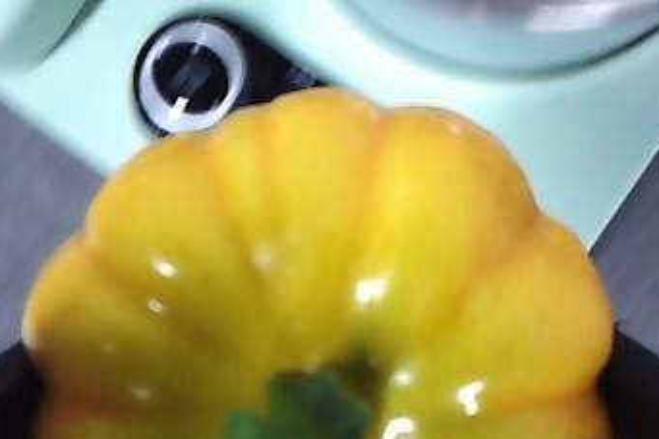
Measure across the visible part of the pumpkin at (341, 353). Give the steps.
True size ≈ 7.2 cm
Edges: (31, 353), (609, 353)
Size in pixels = 609 − 31 = 578 px
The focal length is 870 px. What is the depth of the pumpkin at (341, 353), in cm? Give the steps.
Distance from the camera = focal length × true size ÷ size in pixels = 870 × 7.2 ÷ 578 = 10.8 cm
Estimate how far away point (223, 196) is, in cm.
10.8
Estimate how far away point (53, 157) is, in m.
0.356
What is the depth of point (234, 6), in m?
0.297
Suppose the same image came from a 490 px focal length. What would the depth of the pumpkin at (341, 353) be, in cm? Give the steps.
Distance from the camera = focal length × true size ÷ size in pixels = 490 × 7.2 ÷ 578 = 6.1 cm
